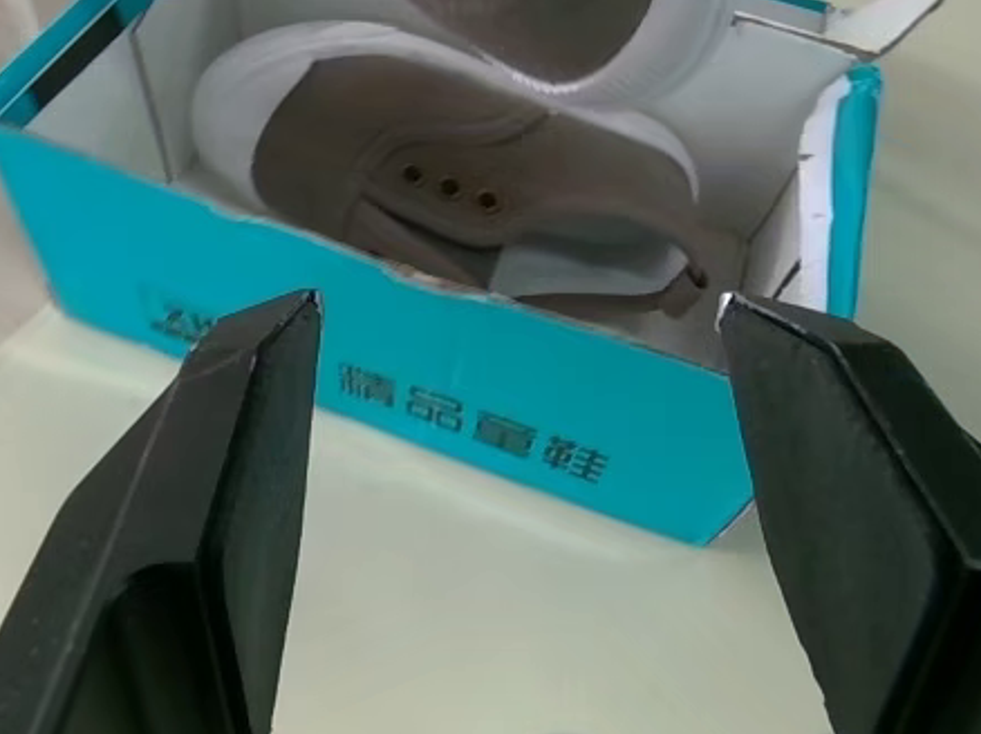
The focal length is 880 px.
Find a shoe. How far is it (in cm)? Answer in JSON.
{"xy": [377, 137], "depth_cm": 25.5}
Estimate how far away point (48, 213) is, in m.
0.22
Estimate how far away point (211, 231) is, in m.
0.20
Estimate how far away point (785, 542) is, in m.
0.09
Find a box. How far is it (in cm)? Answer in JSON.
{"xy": [596, 417], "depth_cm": 20.1}
